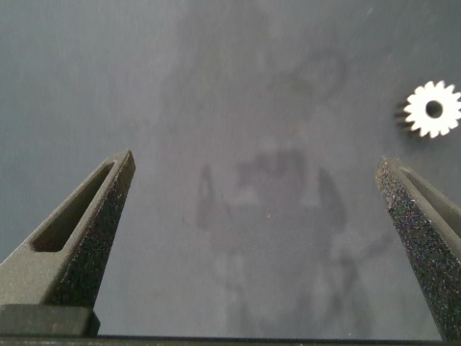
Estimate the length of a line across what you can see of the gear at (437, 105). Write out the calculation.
Real size: about 4.1 cm
Edge pixels: (412, 124), (456, 92)
Size in pixels = sqrt((456 - 412)^2 + (124 - 92)^2) = 54 px
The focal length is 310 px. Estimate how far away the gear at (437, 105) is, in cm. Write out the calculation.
Distance from the camera = focal length * real size / size in pixels = 310 * 4.1 / 54 = 23.5 cm
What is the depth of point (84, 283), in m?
0.082
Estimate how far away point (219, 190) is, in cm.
29.5
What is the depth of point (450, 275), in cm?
8.0
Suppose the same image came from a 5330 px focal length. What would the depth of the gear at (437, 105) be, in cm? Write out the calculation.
Distance from the camera = focal length * real size / size in pixels = 5330 * 4.1 / 54 = 404.7 cm
